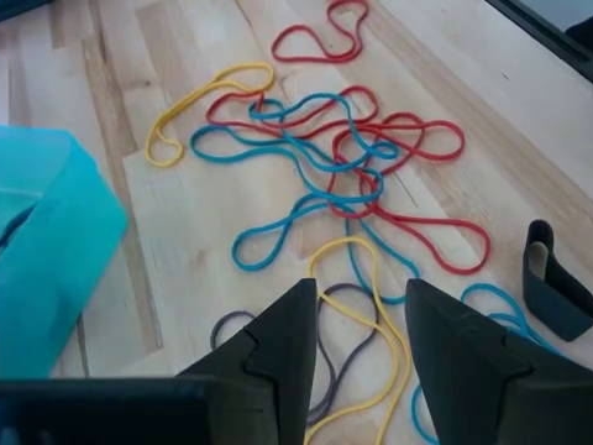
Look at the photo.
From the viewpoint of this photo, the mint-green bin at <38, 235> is 19.8 cm away.
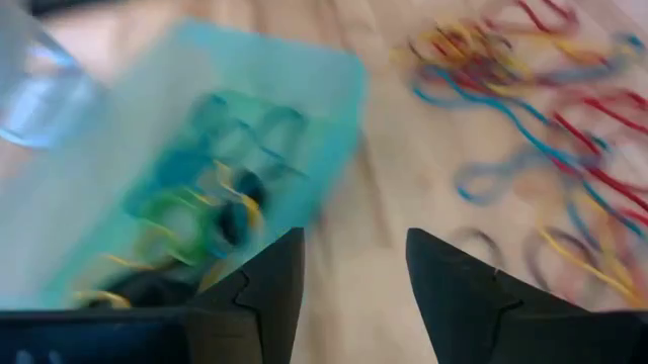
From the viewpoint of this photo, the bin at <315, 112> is 28.4 cm away.
